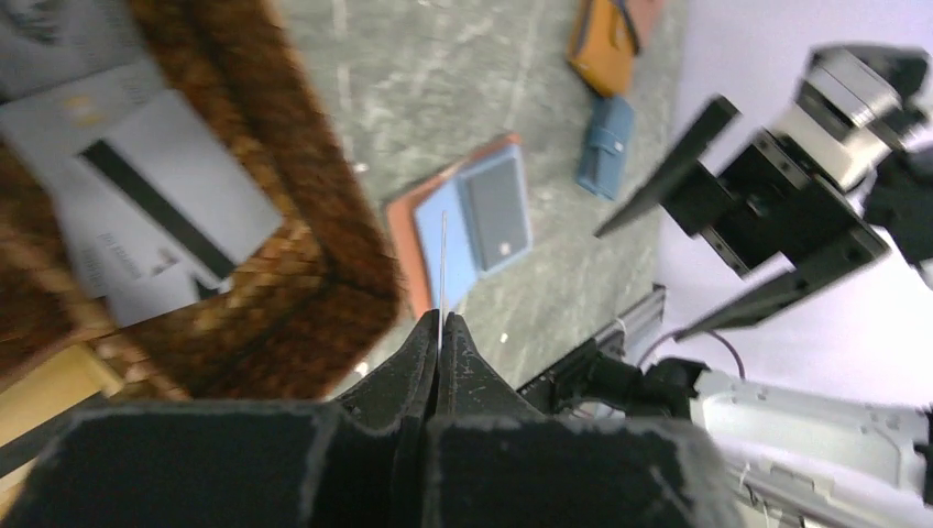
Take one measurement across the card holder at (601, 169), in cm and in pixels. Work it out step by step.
True span ≈ 10.7 cm
Edge pixels: (595, 194), (617, 96)
Span in pixels = sqrt((617 - 595)^2 + (194 - 96)^2) = 100 px
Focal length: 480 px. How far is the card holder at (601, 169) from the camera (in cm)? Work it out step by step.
Distance from the camera = focal length * true span / span in pixels = 480 * 10.7 / 100 = 51.4 cm
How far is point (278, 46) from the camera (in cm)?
18.2
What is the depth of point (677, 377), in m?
0.562
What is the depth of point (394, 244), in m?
0.333
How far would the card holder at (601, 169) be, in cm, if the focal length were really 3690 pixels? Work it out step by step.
Distance from the camera = focal length * true span / span in pixels = 3690 * 10.7 / 100 = 394.8 cm
